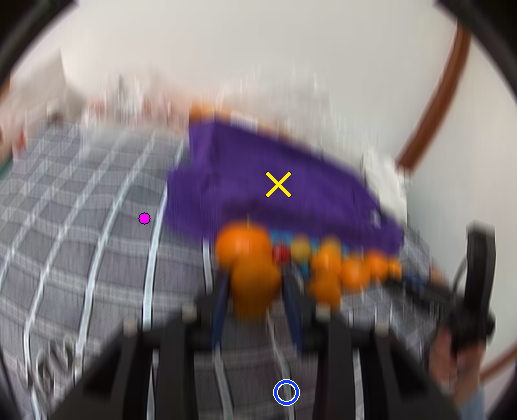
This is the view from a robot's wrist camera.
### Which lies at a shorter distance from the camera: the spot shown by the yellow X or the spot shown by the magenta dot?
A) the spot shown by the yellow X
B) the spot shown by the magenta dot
B

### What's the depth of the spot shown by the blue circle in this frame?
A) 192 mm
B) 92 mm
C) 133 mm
B

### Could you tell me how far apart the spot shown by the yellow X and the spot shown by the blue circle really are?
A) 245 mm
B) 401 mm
A

